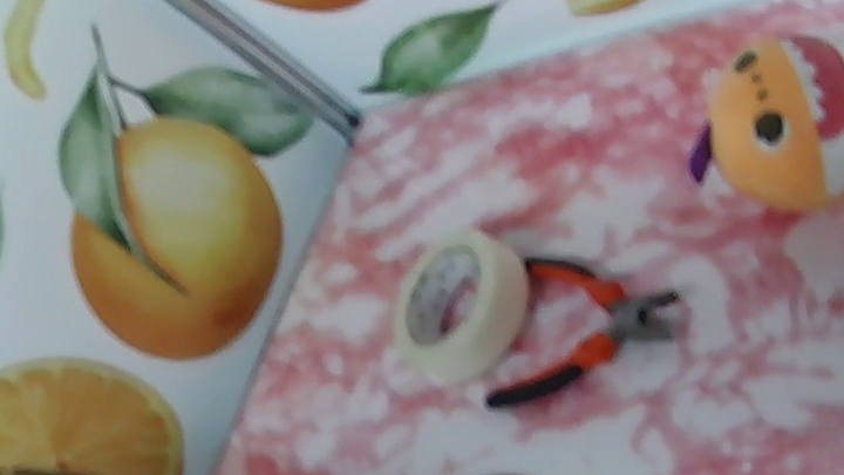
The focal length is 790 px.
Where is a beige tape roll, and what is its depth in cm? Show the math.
Position in the image: (431, 332)
Opposite edges: (418, 371), (503, 244)
Apparent span = √((503 - 418)² + (371 - 244)²) = 153 px
Physical span ≈ 11.4 cm
Distance from the camera = focal length · physical span / apparent span = 790 · 11.4 / 153 = 58.9 cm
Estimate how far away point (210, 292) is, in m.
0.91
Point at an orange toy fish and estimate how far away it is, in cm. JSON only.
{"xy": [807, 112], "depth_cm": 35.8}
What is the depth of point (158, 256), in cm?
87.4
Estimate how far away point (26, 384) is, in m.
0.78
